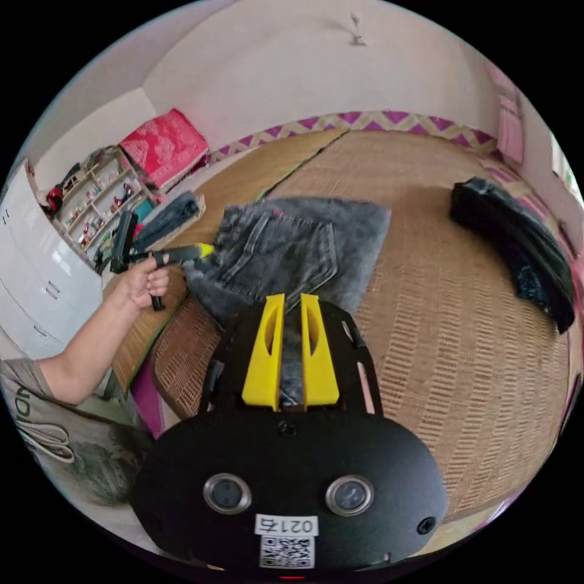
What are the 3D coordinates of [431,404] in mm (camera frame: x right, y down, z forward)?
(159, 124, 140)

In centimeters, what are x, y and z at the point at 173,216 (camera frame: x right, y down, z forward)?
(-48.7, -32.1, 54.2)

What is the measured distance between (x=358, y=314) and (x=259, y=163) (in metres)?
1.07

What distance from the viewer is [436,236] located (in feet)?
0.84

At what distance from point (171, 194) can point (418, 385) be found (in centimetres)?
250.8

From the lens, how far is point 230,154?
5.372 ft

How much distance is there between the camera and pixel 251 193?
1.854 feet

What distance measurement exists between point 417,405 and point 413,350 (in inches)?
2.65

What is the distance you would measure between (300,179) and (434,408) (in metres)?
0.70

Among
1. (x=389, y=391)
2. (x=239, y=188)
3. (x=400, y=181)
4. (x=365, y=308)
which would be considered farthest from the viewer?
(x=239, y=188)

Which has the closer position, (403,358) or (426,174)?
(403,358)

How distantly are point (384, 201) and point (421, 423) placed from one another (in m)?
0.45

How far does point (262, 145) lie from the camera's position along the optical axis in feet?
4.36

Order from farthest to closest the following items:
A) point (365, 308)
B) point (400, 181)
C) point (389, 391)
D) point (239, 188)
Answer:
1. point (239, 188)
2. point (400, 181)
3. point (365, 308)
4. point (389, 391)

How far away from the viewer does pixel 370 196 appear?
37.7 centimetres

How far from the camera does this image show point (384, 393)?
0.17 m

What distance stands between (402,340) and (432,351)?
0.04 meters

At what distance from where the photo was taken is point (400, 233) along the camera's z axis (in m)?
0.28

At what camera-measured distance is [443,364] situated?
0.16 metres

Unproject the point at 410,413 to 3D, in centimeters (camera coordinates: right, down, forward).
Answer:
(13.2, 13.2, 14.4)

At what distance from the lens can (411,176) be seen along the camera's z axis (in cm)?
39.5

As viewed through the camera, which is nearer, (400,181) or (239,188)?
(400,181)
